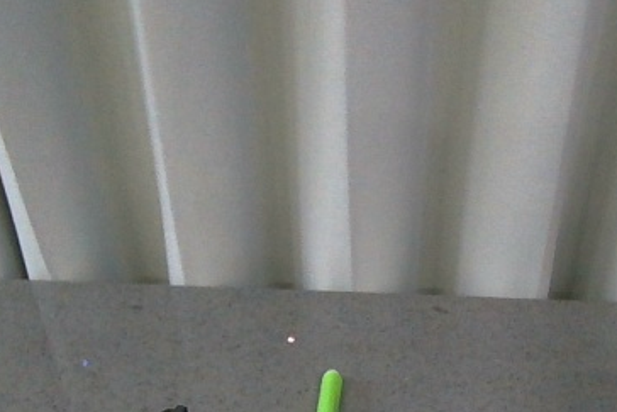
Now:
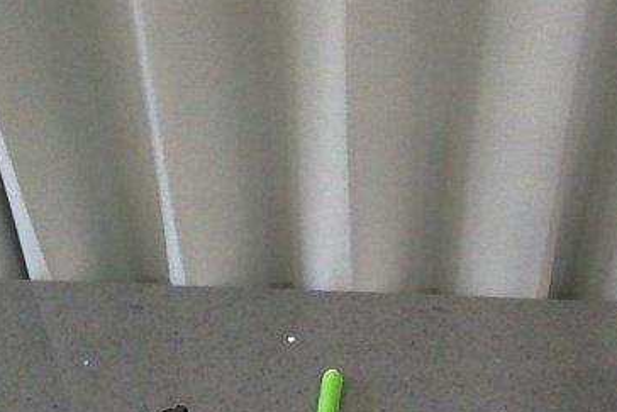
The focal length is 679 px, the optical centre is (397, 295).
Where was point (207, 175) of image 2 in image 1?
[207, 175]
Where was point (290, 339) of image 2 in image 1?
[290, 340]
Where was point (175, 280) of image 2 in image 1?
[174, 281]
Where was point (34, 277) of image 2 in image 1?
[33, 277]
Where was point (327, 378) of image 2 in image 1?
[327, 379]
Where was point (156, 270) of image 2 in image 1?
[156, 270]
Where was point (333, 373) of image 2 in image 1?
[332, 374]
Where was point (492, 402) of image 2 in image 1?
[492, 403]
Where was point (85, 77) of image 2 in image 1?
[85, 77]
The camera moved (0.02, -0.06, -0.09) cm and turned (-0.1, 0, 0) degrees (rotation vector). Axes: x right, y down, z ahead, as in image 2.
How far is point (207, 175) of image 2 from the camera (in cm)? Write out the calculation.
Same point in image 1: (207, 175)
Lens distortion: small
With the camera's turn undone = (207, 175) rotated by (0.1, 0, 0) degrees = (207, 174)
Shift in y = 174 − 175 = -1 px, too small to triangulate
Estimated depth ≈ 60.1 cm
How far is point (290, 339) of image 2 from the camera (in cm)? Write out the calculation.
Same point in image 1: (290, 340)
Lens distortion: small
With the camera's turn undone = (290, 340) rotated by (0.1, 0, 0) degrees = (290, 339)
Shift in x = 290 − 290 = 0 px, too small to triangulate
Estimated depth ≈ 58.9 cm
